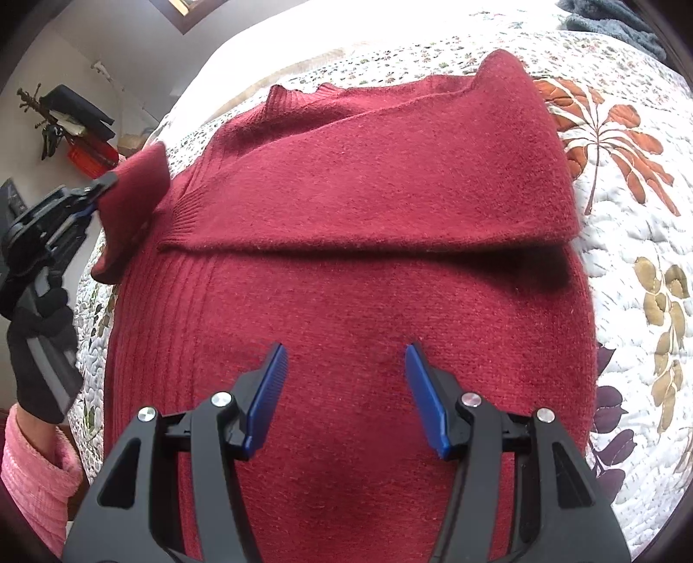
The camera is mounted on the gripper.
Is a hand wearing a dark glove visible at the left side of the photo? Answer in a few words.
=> Yes, it is.
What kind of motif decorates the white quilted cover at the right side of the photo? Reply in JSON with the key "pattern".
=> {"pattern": "leaves"}
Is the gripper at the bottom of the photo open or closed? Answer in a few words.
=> It is open.
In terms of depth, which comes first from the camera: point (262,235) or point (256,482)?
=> point (256,482)
